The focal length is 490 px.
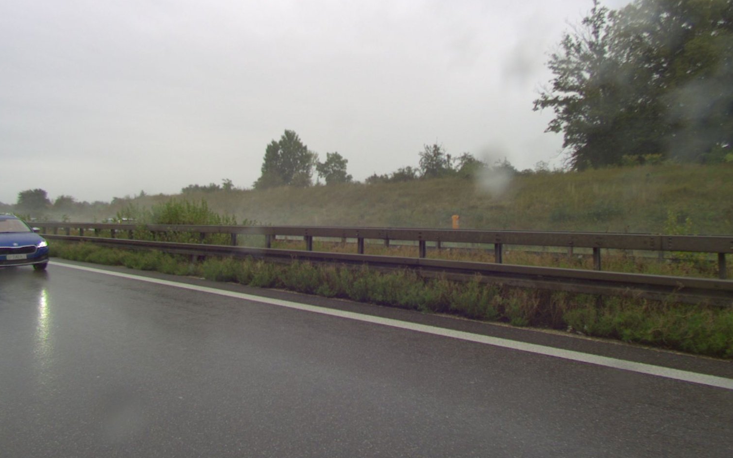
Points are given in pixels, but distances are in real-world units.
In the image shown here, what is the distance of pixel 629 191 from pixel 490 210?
8.64 metres

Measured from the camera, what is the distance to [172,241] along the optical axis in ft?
41.3

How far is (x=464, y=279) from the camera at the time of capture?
7261mm

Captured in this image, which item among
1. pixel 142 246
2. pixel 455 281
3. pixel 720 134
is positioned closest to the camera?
pixel 455 281

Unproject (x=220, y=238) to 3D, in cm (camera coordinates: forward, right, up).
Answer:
(1191, -362, -22)

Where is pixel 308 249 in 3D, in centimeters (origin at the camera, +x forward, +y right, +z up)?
(1086, -132, -46)

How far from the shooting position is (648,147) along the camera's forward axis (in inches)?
1752

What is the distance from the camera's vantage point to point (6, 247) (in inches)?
474

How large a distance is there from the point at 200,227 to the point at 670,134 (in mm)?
45728

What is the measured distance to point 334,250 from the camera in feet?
33.1

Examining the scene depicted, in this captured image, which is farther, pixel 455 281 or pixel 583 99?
pixel 583 99

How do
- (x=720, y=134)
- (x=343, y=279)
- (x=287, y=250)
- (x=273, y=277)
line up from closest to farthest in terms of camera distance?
(x=343, y=279) < (x=273, y=277) < (x=287, y=250) < (x=720, y=134)

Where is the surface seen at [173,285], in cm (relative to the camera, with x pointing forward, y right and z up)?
(1011, -407, -114)

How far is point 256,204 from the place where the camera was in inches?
2198

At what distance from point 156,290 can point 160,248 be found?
1136mm

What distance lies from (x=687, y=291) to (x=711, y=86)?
49312 millimetres

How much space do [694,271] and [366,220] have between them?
34164 mm

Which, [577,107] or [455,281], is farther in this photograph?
[577,107]

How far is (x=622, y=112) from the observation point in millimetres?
41851

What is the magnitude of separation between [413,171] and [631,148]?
19494 mm

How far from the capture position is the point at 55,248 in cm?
1721

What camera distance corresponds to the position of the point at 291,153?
75.4 m

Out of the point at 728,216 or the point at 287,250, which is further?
the point at 728,216
